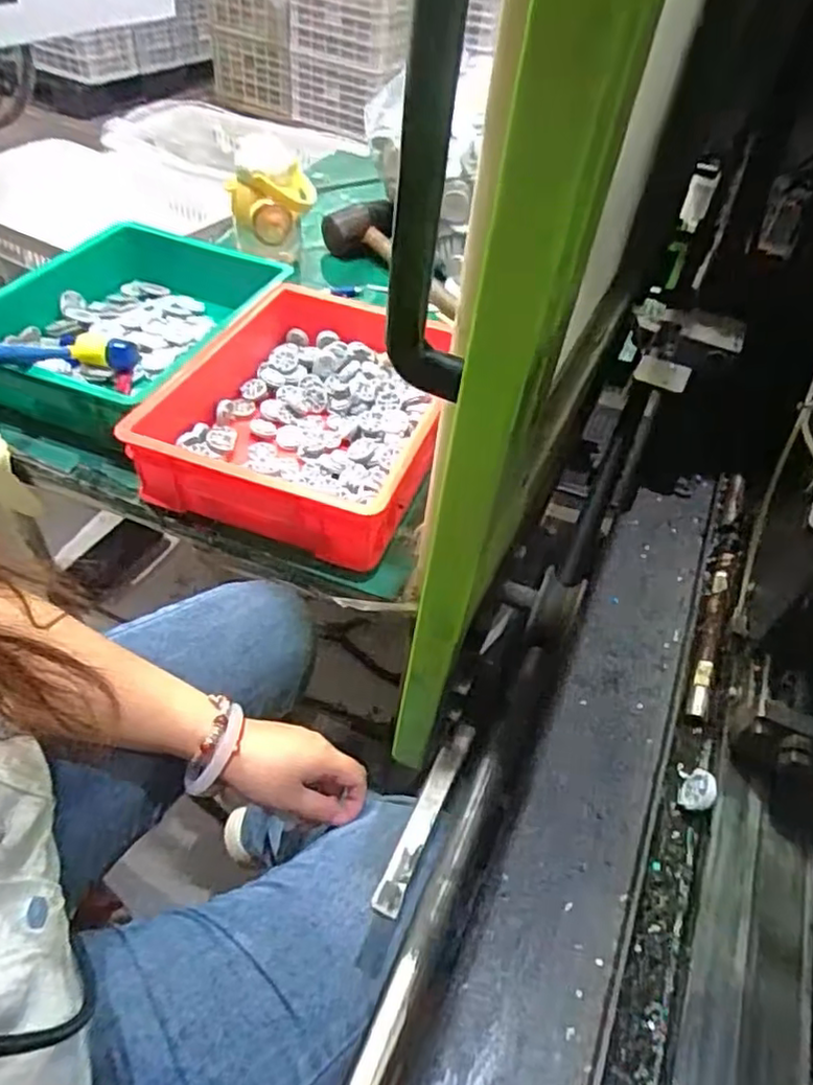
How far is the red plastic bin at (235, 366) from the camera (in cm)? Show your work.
Endpoints: (122, 418), (407, 512)
Physical size ≈ 32.6 cm
Size in pixels = √((407 − 122)² + (512 − 418)²) = 300 px
Focal length ≈ 680 px
Distance from the camera = focal length × physical size / size in pixels = 680 × 32.6 / 300 = 73.9 cm
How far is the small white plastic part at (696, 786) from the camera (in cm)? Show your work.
Endpoints: (696, 767), (696, 813)
Physical size ≈ 3.3 cm
Size in pixels = 813 − 767 = 46 px
Distance from the camera = focal length × physical size / size in pixels = 680 × 3.3 / 46 = 48.8 cm
